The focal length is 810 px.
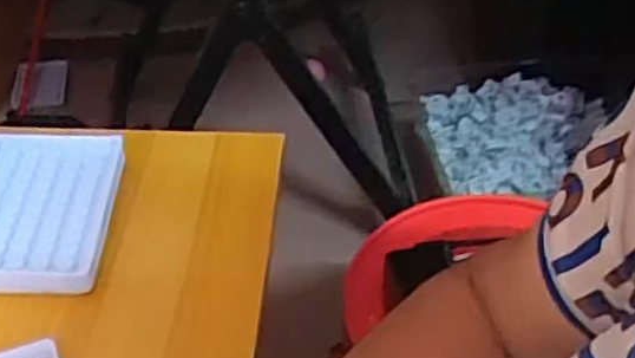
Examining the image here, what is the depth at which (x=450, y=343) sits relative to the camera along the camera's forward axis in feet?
1.197

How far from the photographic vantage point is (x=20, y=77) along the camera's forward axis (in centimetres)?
137.3

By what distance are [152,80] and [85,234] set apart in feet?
3.464

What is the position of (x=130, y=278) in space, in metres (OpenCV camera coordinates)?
(-0.116, 0.062, 0.492)

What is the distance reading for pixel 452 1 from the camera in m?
1.568

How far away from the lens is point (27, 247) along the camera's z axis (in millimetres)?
482

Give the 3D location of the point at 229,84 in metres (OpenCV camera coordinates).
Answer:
(-0.114, -0.122, 1.040)

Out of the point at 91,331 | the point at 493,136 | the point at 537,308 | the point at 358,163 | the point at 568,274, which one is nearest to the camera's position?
the point at 568,274

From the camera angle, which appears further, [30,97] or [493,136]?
[30,97]

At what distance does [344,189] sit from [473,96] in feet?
0.777

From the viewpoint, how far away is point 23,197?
51.4cm

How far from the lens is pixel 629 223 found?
0.283 meters

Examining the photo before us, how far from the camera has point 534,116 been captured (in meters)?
1.163

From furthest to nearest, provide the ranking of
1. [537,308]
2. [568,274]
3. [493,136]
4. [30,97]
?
[30,97] > [493,136] > [537,308] > [568,274]

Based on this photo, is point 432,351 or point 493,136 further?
point 493,136

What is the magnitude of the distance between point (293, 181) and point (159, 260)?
0.683 m

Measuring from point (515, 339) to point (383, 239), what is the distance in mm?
378

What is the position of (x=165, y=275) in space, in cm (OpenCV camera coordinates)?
(-9.3, 6.0, 49.0)

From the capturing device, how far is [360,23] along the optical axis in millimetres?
1462

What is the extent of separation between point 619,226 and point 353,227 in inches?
35.87

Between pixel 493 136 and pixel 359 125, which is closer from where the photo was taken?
pixel 493 136

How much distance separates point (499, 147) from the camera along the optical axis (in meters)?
1.126

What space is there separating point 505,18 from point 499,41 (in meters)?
0.054
